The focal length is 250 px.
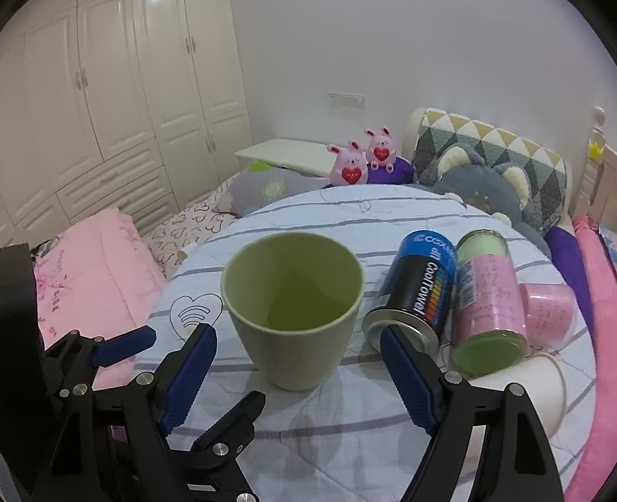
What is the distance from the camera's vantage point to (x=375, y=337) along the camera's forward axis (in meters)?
0.18

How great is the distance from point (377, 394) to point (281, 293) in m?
0.11

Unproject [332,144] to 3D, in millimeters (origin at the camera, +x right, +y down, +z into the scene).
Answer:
(155, -661, 1455)

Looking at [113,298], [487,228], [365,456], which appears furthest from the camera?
[113,298]

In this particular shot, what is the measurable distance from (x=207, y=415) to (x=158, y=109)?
1811 mm

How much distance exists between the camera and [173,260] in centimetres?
98.6

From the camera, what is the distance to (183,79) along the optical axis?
4.219 ft

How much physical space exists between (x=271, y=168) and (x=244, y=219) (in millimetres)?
972

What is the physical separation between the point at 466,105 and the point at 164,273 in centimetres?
148.9

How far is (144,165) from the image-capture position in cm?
137.1

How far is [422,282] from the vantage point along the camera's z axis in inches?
6.89

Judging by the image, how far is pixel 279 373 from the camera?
0.458ft

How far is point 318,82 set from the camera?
1.25m

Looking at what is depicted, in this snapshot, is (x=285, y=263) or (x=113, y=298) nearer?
(x=285, y=263)

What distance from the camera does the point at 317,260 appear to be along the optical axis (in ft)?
0.55

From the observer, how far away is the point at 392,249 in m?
0.30

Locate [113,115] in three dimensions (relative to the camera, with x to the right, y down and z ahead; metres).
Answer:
(-1.206, -0.878, 1.045)

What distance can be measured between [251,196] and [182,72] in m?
1.15

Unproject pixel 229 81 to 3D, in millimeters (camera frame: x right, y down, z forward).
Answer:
(-583, -1308, 1543)

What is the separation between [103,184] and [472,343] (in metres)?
1.85

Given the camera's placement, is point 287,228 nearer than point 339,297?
No

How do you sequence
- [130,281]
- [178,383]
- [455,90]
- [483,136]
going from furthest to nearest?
[455,90], [483,136], [130,281], [178,383]

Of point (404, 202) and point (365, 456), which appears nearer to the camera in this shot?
point (365, 456)
